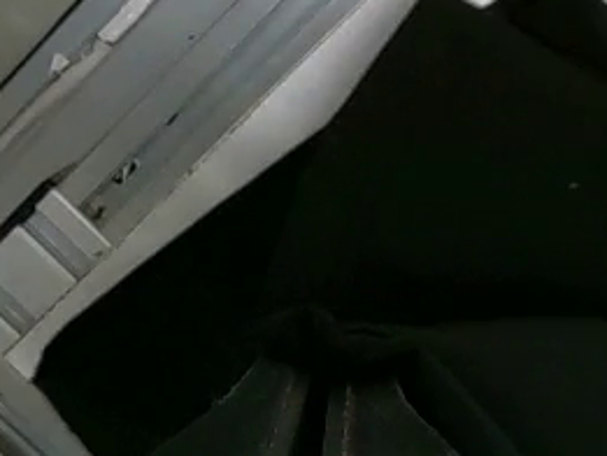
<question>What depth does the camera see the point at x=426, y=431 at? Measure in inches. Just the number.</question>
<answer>3.8</answer>
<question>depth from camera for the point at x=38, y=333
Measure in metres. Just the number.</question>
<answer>0.301</answer>
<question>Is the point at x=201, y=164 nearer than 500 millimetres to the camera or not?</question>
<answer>yes</answer>
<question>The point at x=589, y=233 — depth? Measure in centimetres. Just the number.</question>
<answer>26.0</answer>
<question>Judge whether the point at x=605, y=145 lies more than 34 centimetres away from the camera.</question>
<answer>no</answer>
